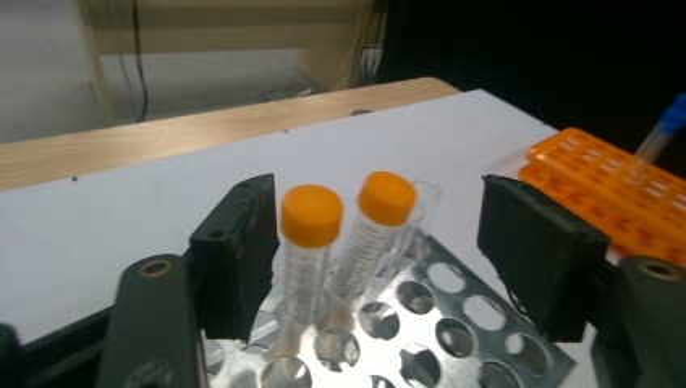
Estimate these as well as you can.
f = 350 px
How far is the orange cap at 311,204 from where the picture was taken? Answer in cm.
Maybe 11.4 cm.
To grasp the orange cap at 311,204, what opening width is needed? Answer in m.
0.019 m or so.
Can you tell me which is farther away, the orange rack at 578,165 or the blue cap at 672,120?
The orange rack, by depth.
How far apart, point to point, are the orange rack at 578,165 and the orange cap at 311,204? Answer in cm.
Just about 34.8 cm.
